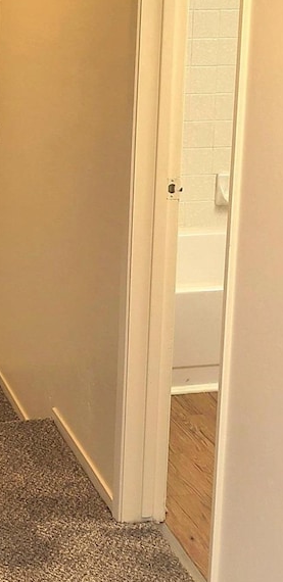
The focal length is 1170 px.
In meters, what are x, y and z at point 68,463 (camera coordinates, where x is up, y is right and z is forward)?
(-0.54, -0.23, 3.74)

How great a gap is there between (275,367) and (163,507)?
1.17 meters

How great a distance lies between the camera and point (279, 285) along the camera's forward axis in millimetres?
2293

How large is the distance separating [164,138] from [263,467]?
1.03 metres

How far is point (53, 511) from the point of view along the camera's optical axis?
3413 mm

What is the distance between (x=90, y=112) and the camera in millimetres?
3480

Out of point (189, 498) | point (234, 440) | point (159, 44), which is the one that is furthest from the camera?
point (189, 498)

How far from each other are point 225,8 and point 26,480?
2203 mm

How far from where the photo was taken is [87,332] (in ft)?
12.0

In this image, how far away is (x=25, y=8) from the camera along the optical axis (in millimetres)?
4251

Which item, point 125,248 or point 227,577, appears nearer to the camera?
point 227,577

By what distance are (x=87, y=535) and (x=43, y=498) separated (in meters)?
0.25

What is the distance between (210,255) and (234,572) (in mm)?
2437

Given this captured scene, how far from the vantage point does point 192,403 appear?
4471mm

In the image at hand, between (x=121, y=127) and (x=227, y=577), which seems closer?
(x=227, y=577)

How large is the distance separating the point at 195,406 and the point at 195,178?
1039mm

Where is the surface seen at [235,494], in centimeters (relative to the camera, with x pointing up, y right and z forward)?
(-43, 20, 258)

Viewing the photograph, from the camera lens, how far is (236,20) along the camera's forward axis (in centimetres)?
492

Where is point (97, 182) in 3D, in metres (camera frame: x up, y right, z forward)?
(0.32, -0.13, 3.45)

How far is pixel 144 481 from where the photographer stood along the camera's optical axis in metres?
3.35

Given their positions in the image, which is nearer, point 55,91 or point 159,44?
point 159,44

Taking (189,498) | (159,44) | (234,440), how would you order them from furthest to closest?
(189,498) > (159,44) > (234,440)

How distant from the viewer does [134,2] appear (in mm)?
3003
